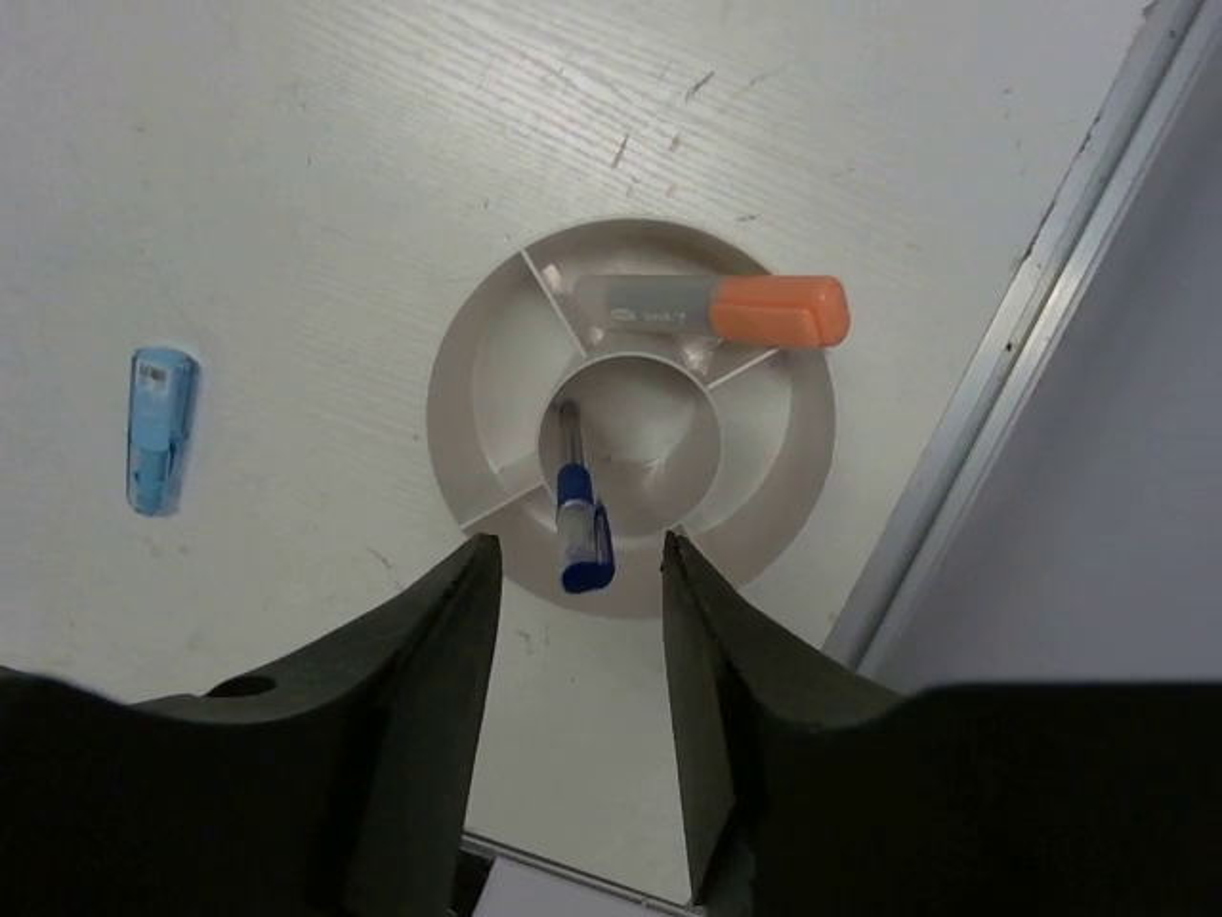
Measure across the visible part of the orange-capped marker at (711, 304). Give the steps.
Physical size ≈ 2.0 cm
Edges: (711, 276), (711, 335)
Size in pixels = 335 - 276 = 59 px
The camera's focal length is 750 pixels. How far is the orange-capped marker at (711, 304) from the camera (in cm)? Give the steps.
Distance = focal length * physical size / size in pixels = 750 * 2.0 / 59 = 25.4 cm
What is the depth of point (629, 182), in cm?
33.4
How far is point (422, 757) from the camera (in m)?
0.09
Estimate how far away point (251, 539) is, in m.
0.38
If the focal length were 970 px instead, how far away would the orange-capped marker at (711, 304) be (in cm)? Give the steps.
Distance = focal length * physical size / size in pixels = 970 * 2.0 / 59 = 32.9 cm
